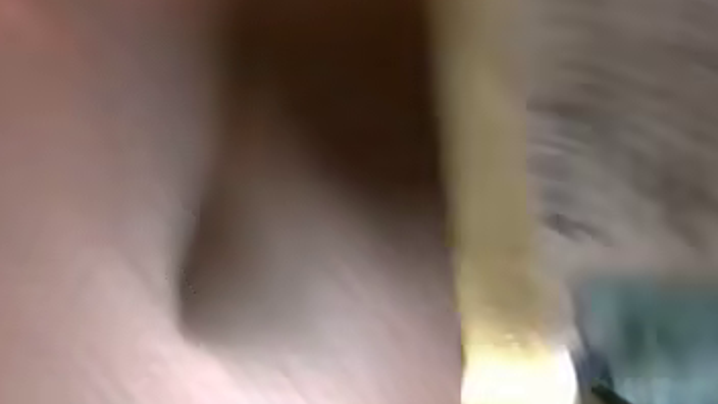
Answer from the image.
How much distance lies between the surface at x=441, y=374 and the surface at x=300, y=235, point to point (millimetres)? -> 35 mm
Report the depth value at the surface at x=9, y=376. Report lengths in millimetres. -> 119 mm
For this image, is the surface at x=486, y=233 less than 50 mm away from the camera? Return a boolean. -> false
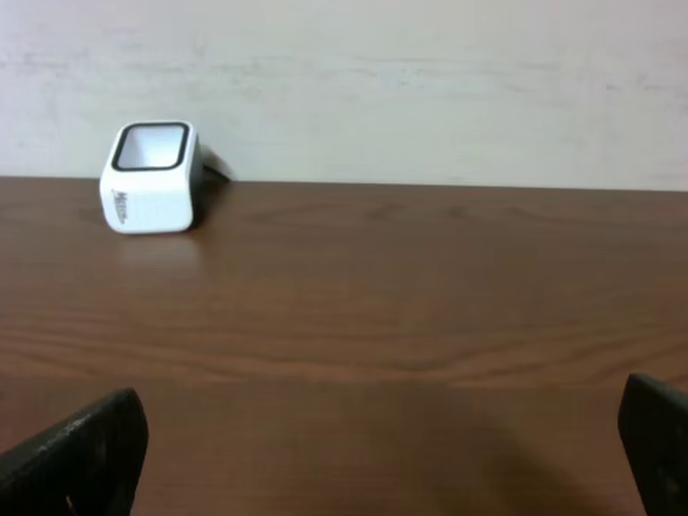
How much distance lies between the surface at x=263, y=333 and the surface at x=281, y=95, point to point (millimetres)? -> 321 mm
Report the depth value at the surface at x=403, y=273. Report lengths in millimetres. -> 435 mm
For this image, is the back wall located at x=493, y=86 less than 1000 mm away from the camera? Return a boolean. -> true
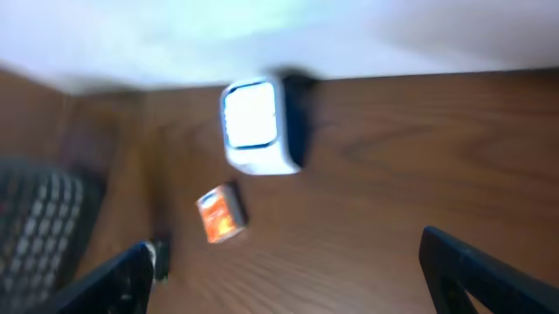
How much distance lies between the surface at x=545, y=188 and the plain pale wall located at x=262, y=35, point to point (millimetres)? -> 336 mm
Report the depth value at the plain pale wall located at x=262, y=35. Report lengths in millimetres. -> 340 mm
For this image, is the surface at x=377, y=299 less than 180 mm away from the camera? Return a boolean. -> false
